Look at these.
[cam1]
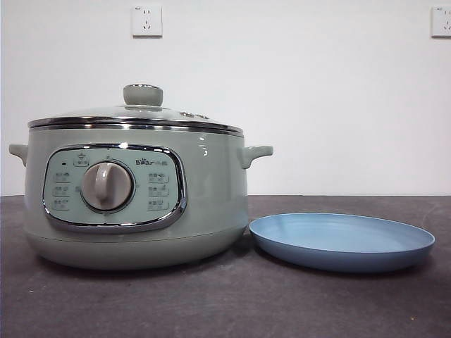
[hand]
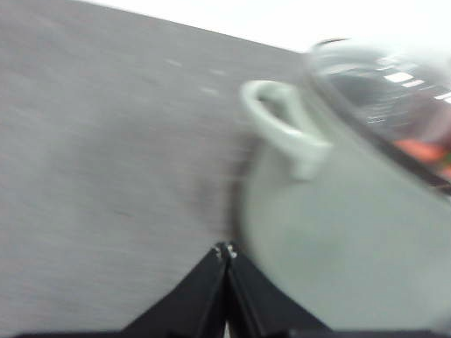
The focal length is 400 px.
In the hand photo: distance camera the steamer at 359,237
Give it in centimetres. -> 19.6 centimetres.
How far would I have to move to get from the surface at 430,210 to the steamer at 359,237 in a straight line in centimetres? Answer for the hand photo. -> 3.7 centimetres.
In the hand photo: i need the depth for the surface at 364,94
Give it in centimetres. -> 33.1 centimetres.
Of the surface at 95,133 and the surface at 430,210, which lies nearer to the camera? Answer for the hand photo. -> The surface at 430,210.
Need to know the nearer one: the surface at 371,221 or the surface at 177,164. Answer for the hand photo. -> The surface at 371,221.
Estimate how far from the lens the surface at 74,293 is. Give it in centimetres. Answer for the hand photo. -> 23.1 centimetres.
